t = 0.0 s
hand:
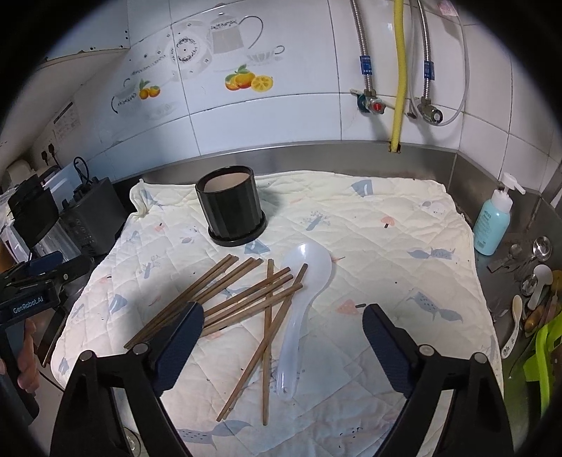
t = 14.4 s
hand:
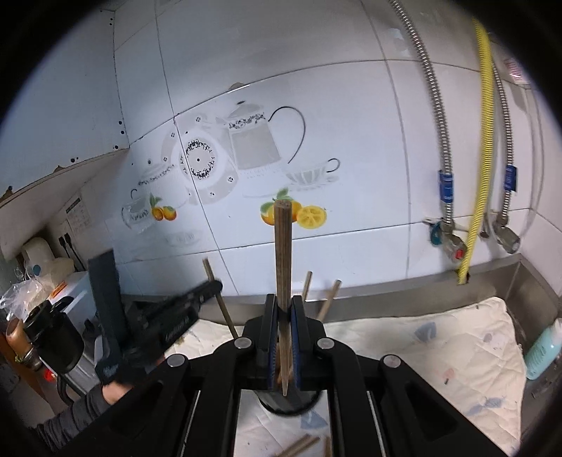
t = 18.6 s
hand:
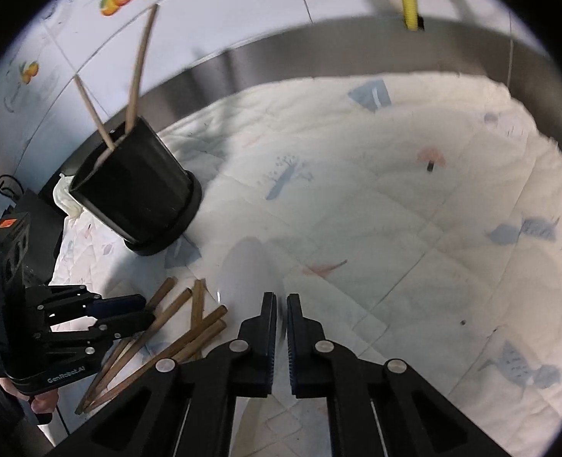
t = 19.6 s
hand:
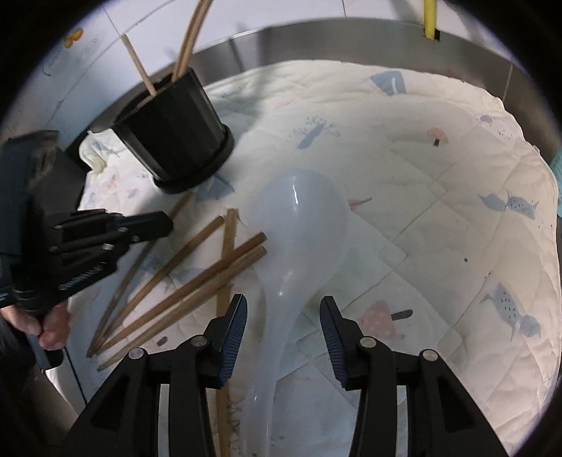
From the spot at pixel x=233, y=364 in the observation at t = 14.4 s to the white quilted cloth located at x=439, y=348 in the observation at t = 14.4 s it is 16.1 inches.
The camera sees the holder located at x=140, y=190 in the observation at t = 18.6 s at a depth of 6.9 inches.
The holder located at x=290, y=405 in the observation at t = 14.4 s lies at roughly 10.0 inches from the camera.
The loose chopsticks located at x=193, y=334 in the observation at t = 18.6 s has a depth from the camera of 5.9 inches.
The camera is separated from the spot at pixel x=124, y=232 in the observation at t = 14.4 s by 16.2 inches.
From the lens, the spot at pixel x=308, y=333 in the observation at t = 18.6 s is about 3.5 inches away.
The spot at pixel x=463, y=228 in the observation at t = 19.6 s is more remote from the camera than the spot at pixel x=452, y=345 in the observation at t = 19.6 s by 1.2 inches.
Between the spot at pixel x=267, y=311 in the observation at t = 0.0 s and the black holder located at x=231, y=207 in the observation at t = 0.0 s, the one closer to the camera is the spot at pixel x=267, y=311 in the observation at t = 0.0 s.
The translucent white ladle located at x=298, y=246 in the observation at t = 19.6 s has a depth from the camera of 5.9 inches.
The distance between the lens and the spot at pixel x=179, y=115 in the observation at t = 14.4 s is 10.7 inches.
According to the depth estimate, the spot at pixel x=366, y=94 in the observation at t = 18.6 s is 8.4 inches from the camera.
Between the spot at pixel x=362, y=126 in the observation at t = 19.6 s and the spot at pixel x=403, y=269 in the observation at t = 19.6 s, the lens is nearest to the spot at pixel x=403, y=269 in the observation at t = 19.6 s.
